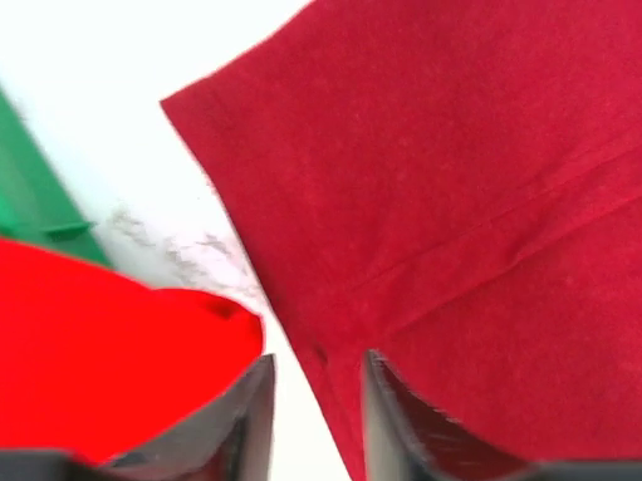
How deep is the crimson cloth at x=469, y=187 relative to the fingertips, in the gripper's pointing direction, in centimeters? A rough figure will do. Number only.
9
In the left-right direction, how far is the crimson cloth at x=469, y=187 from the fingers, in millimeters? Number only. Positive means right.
64
